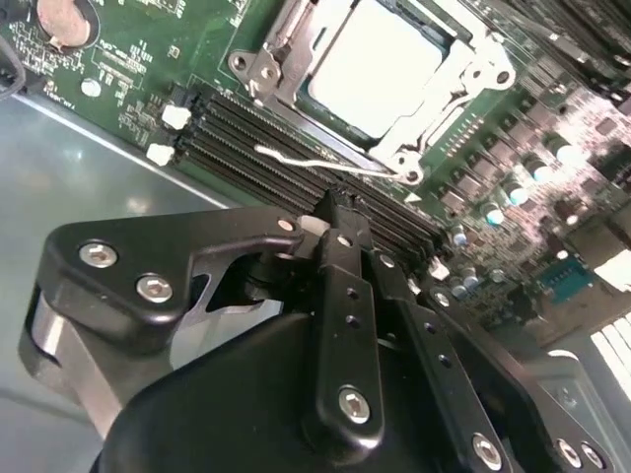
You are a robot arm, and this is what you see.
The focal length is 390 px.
What's the depth of the cpu near (379, 64) in this frame, in mm? Number only. 153
I need to know: is the point at (608, 97) over 100 millimeters from the camera? (Y/N) Y
Which sits in front relative to the camera, the point at (404, 129) or the point at (447, 431)? point at (447, 431)
Can you tell how far the cover near (449, 107) is from the camera, in mm? Number only. 165
I'd like the distance from the camera to the point at (261, 29). Give it in mm. Number only. 155
Range to the point at (578, 176), in mm? Number only. 184
does the point at (527, 168) exceed 100 millimeters in distance from the camera
(Y/N) Y
how far is the cpu near (379, 64) from the cover near (449, 107) in real life
Give it in mm. Number only. 36
